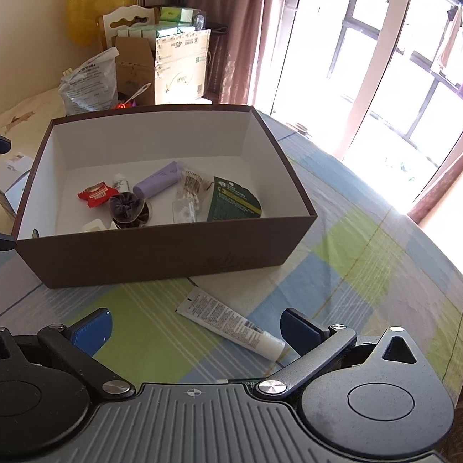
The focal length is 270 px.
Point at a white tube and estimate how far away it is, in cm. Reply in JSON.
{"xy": [199, 307], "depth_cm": 33.2}
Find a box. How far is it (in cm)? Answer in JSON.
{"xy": [223, 140], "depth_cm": 46.1}
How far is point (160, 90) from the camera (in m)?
1.02
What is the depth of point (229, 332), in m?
0.31
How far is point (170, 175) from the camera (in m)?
0.43
